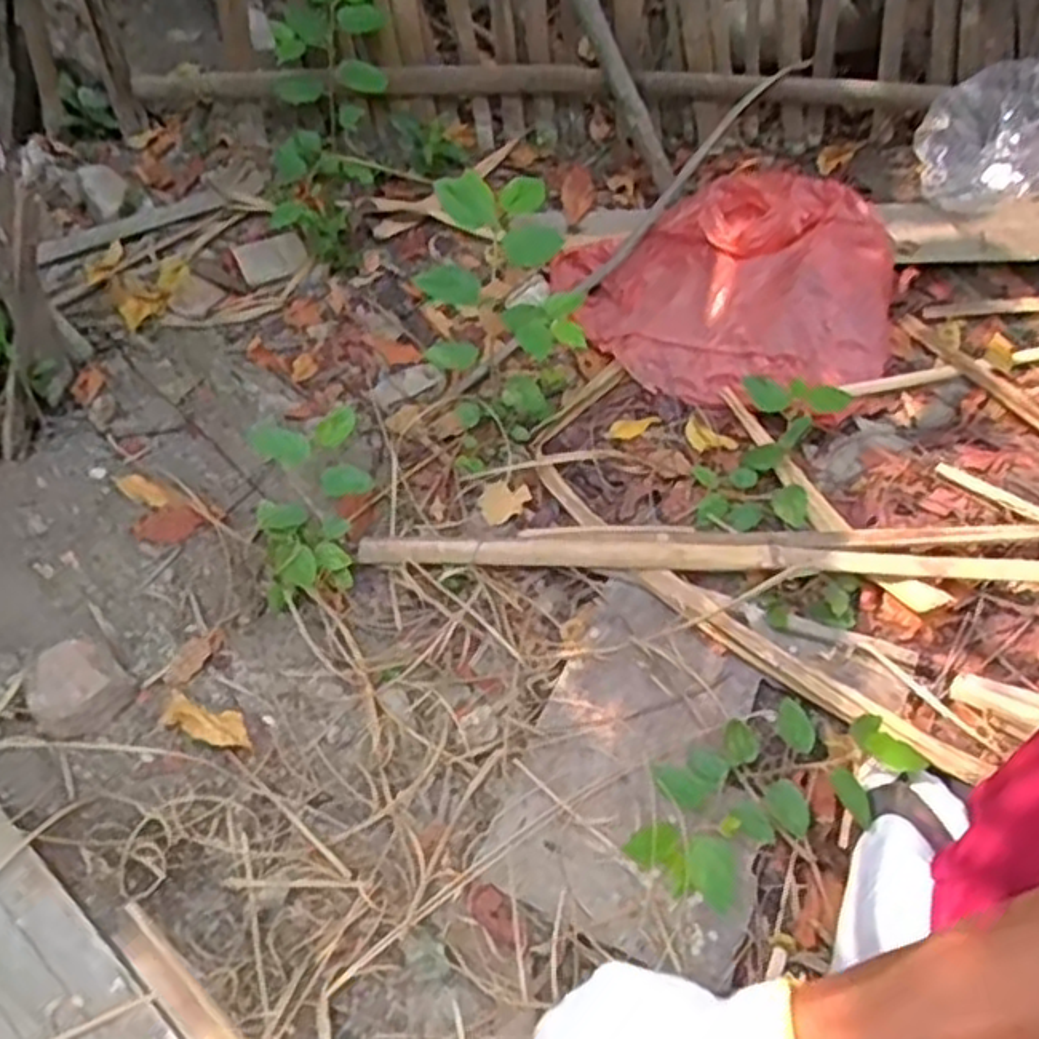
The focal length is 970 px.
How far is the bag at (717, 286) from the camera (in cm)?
116.4
